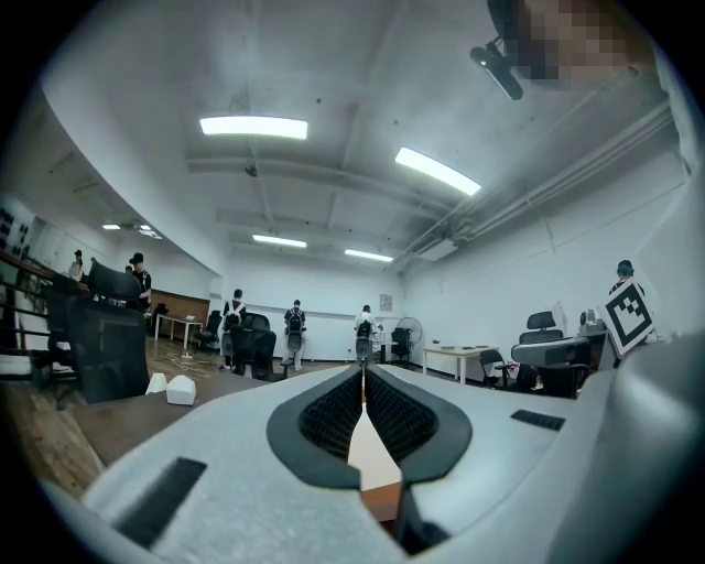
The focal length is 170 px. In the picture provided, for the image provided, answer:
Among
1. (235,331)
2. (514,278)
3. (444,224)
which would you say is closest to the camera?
(235,331)

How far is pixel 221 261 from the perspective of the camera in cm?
385.2

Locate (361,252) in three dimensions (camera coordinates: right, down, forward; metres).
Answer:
(0.060, -0.707, 3.936)

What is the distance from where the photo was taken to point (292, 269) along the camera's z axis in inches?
186.76

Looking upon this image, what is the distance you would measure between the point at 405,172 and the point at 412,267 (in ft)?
10.46

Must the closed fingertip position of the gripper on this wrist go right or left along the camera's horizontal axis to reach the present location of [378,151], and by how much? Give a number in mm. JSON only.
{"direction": "right", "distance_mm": 288}

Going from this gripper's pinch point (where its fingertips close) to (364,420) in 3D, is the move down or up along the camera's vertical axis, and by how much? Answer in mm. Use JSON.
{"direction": "down", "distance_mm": 353}

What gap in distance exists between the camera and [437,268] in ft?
13.57

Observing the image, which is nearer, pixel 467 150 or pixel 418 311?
pixel 467 150

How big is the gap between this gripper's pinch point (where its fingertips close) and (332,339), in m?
4.92

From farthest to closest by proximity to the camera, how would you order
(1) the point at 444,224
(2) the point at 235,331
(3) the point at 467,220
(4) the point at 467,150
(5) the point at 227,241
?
(5) the point at 227,241 → (1) the point at 444,224 → (3) the point at 467,220 → (4) the point at 467,150 → (2) the point at 235,331

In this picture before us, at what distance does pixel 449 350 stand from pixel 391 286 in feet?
10.61

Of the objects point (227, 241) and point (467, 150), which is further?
point (227, 241)

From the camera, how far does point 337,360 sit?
4.58 metres

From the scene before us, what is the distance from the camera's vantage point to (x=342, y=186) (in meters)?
2.57

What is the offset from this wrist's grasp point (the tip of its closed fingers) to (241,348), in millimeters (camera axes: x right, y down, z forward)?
(-1160, 597, 1268)

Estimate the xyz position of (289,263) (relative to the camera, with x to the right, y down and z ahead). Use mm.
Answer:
(-2094, -556, 4749)

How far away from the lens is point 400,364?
4.43 metres

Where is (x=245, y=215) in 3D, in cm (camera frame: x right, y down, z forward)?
(-278.5, -163.9, 345.0)

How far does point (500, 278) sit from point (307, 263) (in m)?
4.78

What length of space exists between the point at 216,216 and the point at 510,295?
6424 mm

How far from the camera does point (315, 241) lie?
438.7 centimetres

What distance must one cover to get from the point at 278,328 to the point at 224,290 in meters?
1.96

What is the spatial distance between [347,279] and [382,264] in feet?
3.98

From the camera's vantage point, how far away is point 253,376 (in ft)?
4.48

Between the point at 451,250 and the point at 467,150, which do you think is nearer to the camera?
the point at 467,150

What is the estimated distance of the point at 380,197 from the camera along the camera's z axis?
2.75 meters
